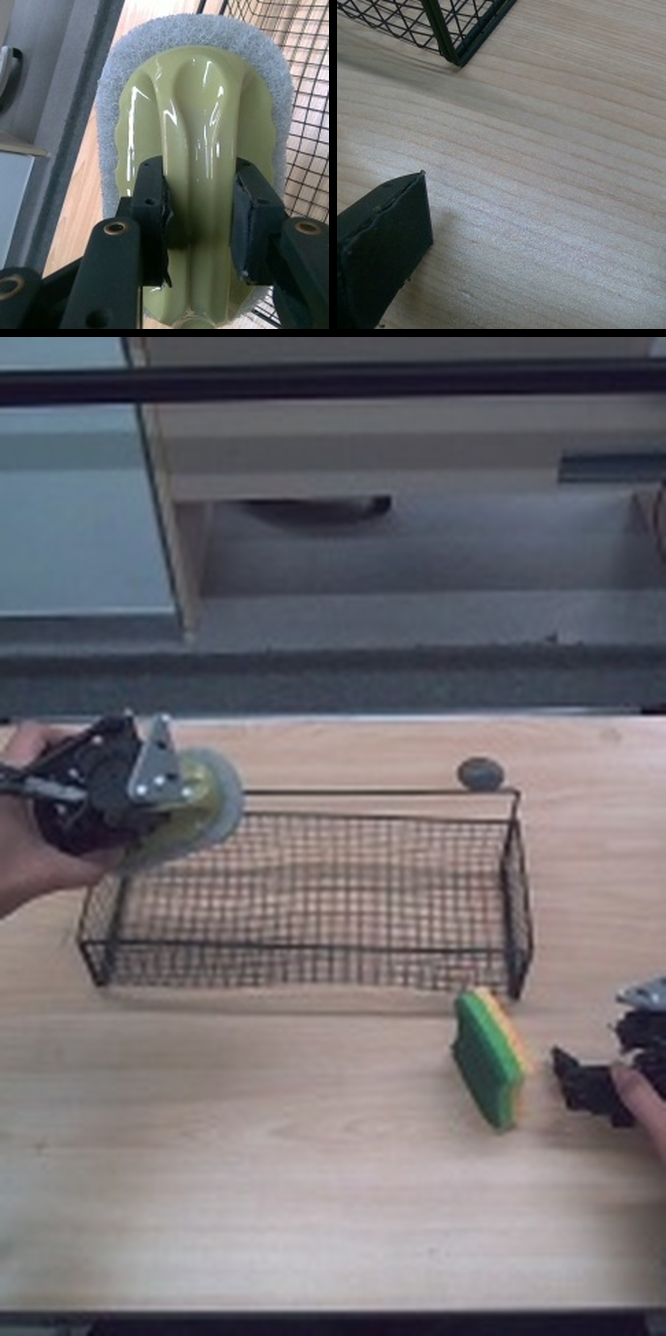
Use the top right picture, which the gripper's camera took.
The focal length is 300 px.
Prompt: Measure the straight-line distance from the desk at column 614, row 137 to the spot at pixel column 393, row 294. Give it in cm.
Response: Looks like 9 cm.

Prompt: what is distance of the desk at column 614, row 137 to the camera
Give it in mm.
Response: About 108 mm.

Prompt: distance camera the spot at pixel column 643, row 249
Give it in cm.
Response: It's 9 cm away.

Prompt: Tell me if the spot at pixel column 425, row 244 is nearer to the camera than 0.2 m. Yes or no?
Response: yes

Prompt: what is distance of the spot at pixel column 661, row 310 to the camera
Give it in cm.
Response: Estimated at 8 cm.

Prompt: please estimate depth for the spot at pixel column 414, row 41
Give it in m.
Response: It's 0.14 m away.

